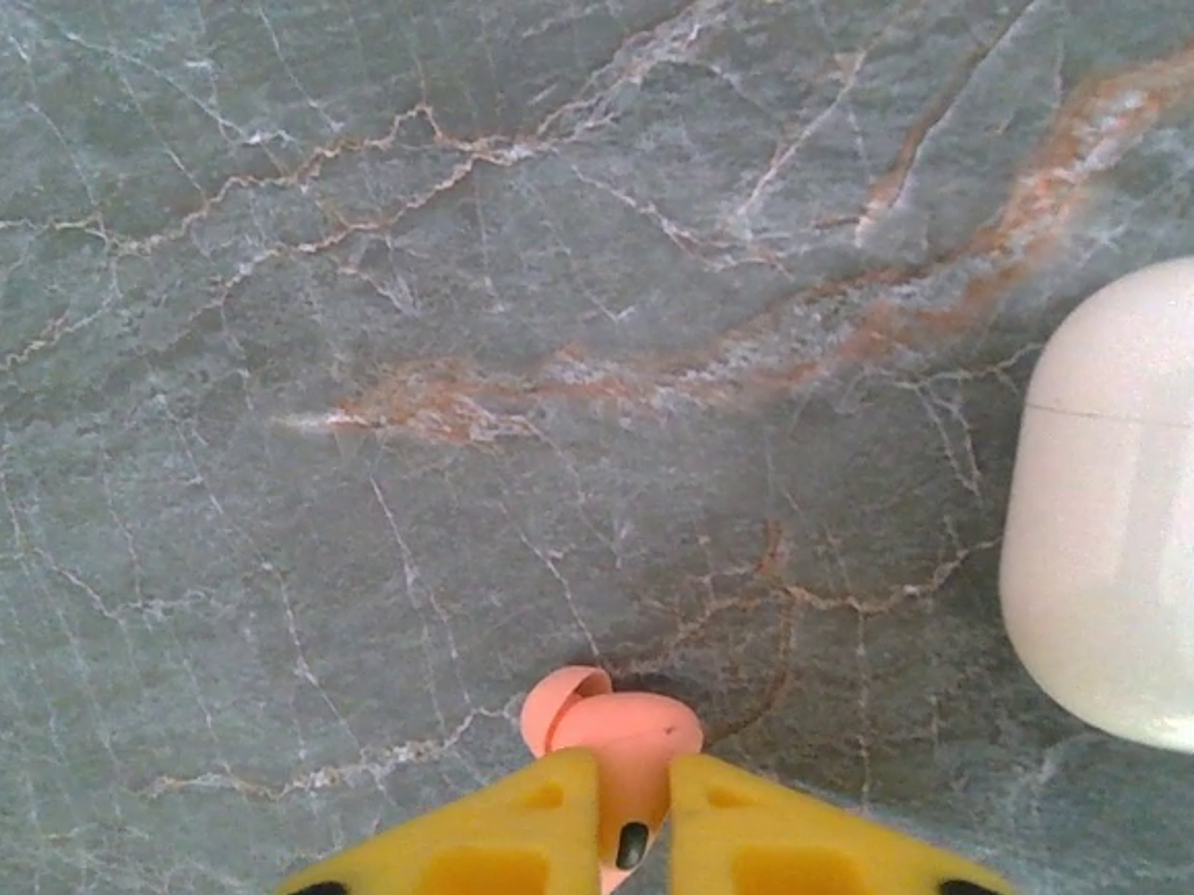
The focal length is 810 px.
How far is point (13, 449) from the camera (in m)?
0.128
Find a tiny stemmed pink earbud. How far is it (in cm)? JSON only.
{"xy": [633, 732], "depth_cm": 9.4}
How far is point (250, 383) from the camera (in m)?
0.113
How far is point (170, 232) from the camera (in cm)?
11.3
